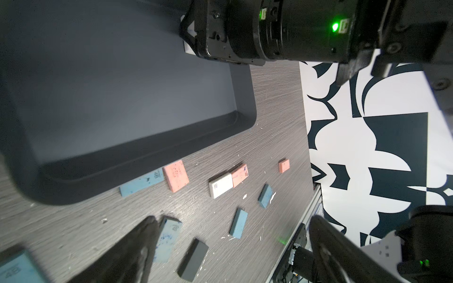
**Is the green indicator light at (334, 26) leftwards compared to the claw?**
no

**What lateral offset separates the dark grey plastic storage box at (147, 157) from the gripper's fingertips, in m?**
left: 0.097 meters

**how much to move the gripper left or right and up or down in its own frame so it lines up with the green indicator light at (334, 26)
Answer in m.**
right: 0.060 meters / up: 0.100 meters

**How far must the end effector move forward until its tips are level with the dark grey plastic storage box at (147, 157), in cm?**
9.2 centimeters

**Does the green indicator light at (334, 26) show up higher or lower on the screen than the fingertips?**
higher

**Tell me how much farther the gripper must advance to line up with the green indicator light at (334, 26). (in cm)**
4.6 centimeters

